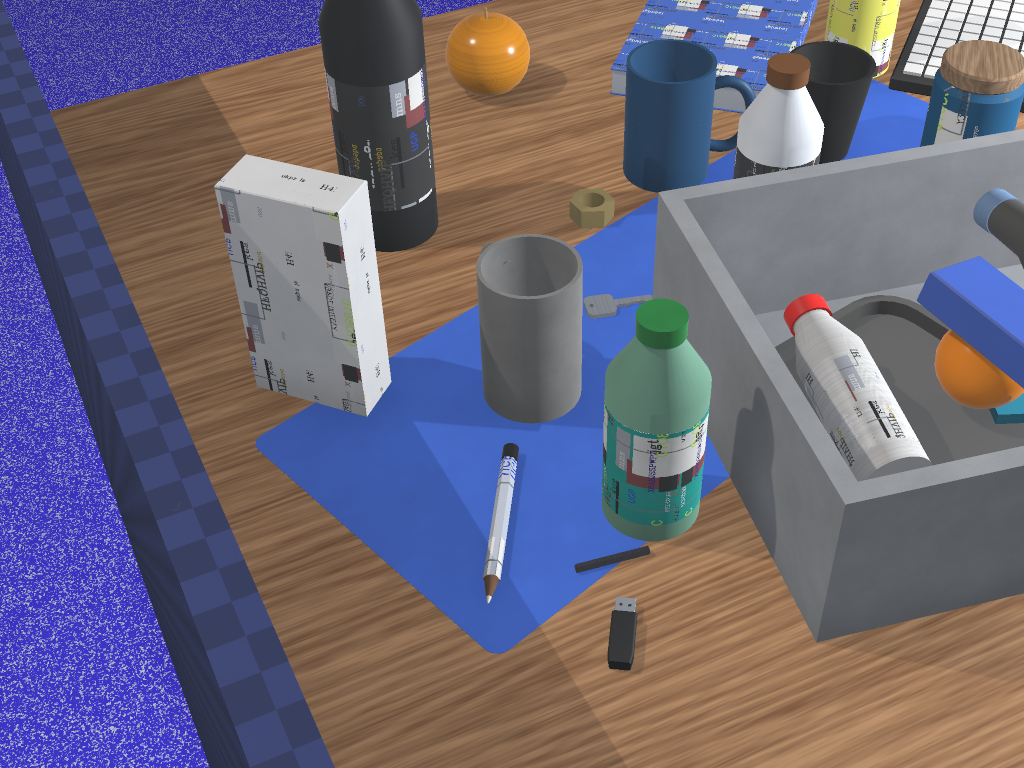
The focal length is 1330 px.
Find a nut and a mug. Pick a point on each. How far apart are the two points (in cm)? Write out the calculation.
Nut: at (591, 208), depth ≈ 108.1 cm
Mug: at (530, 327), depth ≈ 86.4 cm
Offset in the image plane ≈ 11.8 cm
Depth offset = 108.1 - 86.4 = 21.7 cm
Straight-line distance = √(offset in the image plane² + depth offset²) = √(11.8² + 21.7²) = 24.7 cm
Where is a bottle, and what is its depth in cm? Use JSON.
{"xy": [851, 394], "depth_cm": 83.4}
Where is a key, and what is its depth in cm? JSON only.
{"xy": [609, 304], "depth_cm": 101.0}
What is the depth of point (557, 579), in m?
0.821
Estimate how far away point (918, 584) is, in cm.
76.8
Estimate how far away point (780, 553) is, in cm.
81.3
